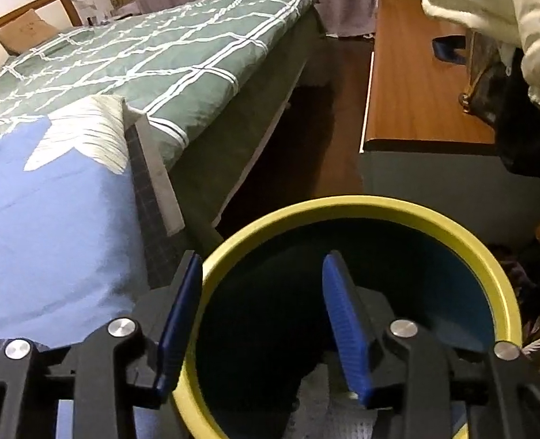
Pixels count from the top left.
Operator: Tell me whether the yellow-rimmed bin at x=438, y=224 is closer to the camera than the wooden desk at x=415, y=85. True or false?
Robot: True
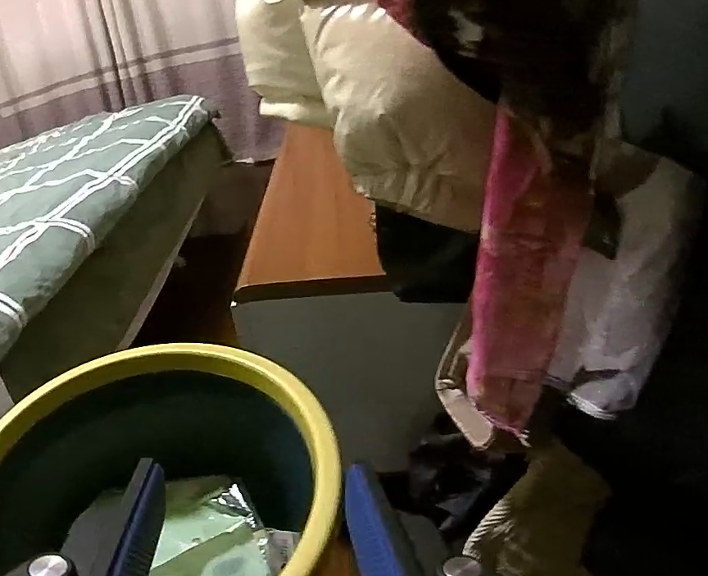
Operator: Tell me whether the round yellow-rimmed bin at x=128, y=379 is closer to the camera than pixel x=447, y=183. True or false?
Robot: False
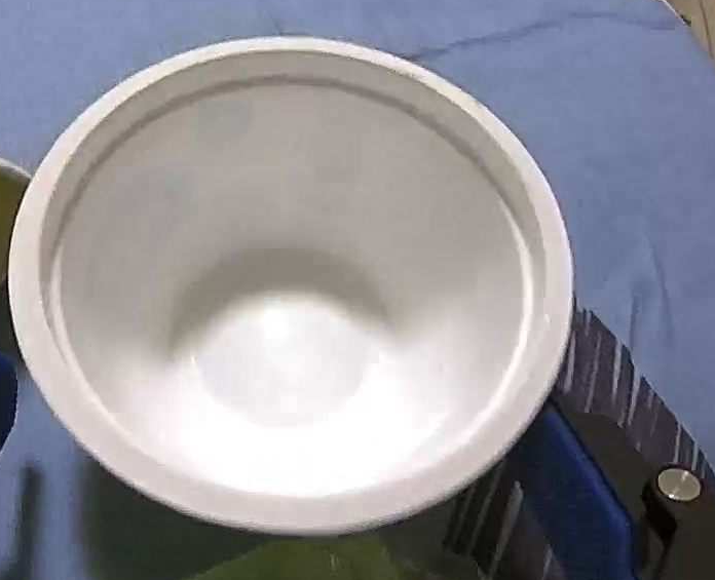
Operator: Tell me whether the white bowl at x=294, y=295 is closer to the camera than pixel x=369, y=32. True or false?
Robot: True
